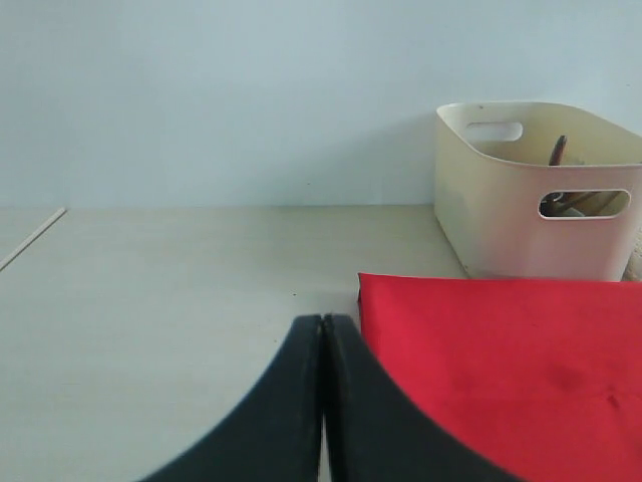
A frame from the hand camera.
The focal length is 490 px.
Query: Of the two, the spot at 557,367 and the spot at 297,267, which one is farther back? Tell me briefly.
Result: The spot at 297,267 is the farther one.
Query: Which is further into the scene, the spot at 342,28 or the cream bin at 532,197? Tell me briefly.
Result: My answer is the spot at 342,28.
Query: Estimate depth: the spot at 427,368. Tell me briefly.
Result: It's 15.0 inches away.
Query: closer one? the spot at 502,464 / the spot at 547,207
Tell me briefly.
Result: The spot at 502,464 is nearer the lens.
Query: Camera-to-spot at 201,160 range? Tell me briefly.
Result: The depth is 25.8 inches.
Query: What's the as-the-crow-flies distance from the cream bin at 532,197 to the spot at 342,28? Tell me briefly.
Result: I get 11.6 inches.
